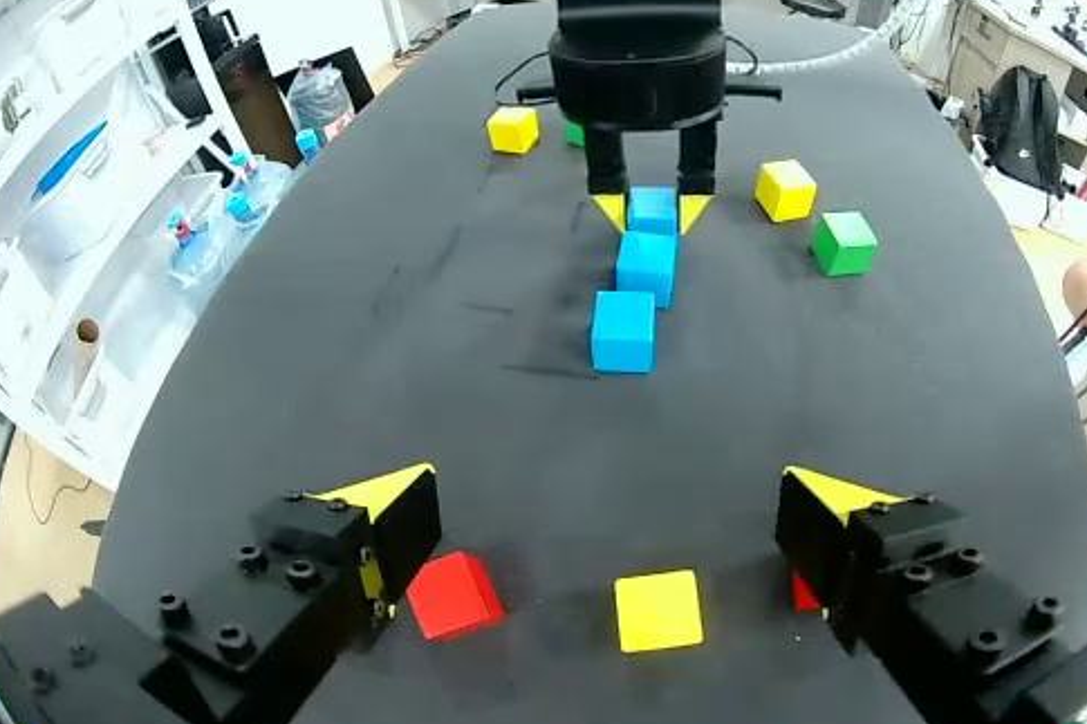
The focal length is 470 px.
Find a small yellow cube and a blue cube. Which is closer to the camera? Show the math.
Small yellow cube: at (512, 128), depth ~ 35.9 cm
Blue cube: at (621, 335), depth ~ 22.6 cm
Depths: 22.6 < 35.9
Answer: blue cube
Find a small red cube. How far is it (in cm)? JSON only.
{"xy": [453, 595], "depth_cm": 15.1}
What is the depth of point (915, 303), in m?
0.264
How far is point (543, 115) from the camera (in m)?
0.420
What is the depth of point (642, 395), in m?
0.238
